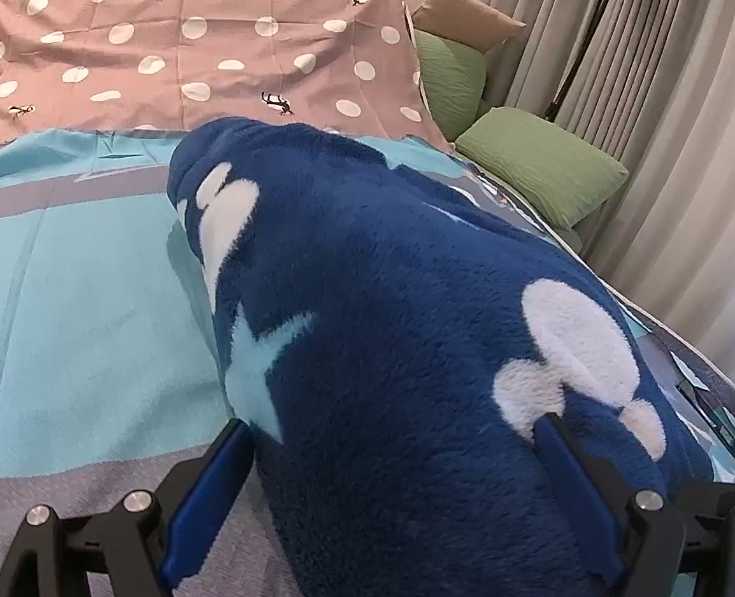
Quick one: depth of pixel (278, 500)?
Roughly 10.7cm.
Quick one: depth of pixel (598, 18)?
Roughly 91.4cm.
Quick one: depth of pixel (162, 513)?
Roughly 6.8cm.
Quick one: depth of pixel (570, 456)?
Roughly 8.0cm.
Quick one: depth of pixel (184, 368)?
Roughly 17.8cm.
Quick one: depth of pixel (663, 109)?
Roughly 84.4cm.
